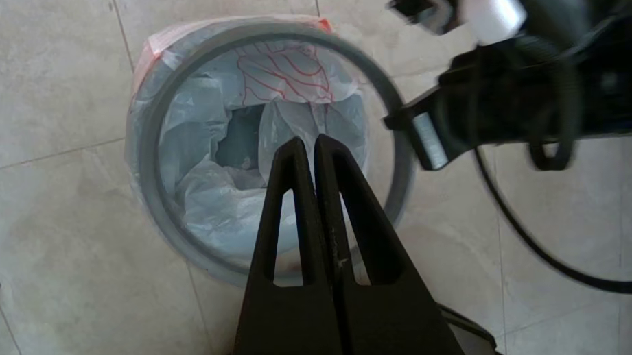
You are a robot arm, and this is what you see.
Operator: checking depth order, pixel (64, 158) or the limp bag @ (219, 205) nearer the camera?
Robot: the limp bag @ (219, 205)
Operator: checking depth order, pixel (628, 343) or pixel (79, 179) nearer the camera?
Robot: pixel (79, 179)
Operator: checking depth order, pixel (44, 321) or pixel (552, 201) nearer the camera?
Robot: pixel (44, 321)
